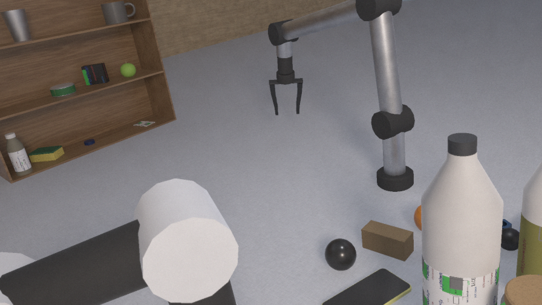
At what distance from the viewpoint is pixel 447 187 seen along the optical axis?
0.475m

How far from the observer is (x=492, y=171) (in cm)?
102.7

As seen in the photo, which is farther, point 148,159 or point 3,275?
point 148,159

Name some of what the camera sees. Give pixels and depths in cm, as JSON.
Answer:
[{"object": "bottle", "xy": [461, 230], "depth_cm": 47.0}, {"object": "ball", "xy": [510, 239], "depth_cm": 73.7}, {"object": "box", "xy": [388, 240], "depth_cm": 77.8}]

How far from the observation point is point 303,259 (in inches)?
32.25

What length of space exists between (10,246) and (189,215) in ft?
3.032

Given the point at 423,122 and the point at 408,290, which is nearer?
the point at 408,290

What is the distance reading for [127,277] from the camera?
35.1 centimetres

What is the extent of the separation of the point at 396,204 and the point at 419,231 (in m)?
0.112

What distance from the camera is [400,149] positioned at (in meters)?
0.982

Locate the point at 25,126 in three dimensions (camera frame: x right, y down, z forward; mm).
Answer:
(-912, -95, 1589)

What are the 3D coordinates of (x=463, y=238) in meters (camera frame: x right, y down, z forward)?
(0.212, 0.094, 0.472)

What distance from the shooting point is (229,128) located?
64.14 inches

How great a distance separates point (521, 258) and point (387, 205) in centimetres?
35.9

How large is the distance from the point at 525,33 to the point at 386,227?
2202mm

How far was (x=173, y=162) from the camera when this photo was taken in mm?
1389

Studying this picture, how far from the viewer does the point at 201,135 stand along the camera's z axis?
1.605 metres

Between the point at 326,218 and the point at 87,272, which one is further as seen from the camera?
the point at 326,218
